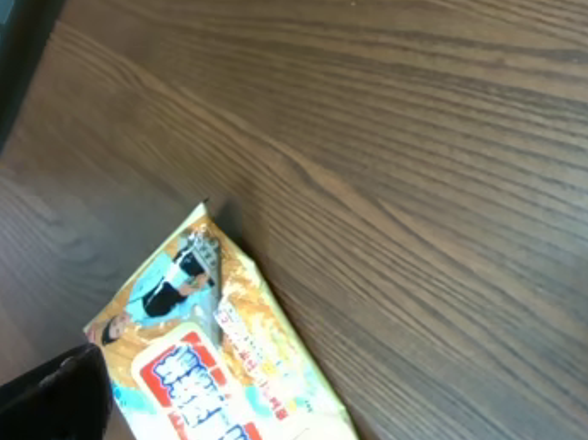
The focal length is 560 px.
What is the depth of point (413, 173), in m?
0.323
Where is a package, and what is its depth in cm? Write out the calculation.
Location: (232, 408)
Edge pixels: (137, 438), (297, 338)
Apparent size = sqrt((297 - 137)**2 + (438 - 338)**2) = 189 px
Actual size ~ 11.9 cm
Depth = focal length * actual size / apparent size = 560 * 11.9 / 189 = 35.3 cm
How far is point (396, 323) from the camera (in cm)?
31.9
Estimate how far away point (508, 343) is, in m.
0.285
